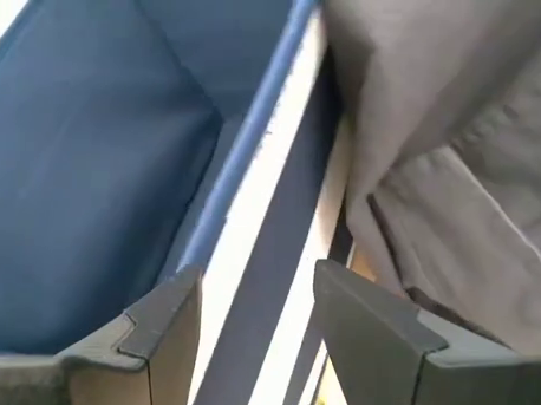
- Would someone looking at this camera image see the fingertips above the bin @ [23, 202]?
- no
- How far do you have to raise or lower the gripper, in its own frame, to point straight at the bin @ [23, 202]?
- down: 47 millimeters
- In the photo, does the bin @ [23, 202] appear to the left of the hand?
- yes
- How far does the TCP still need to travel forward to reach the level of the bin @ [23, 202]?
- about 219 millimeters
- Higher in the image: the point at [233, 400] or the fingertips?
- the fingertips
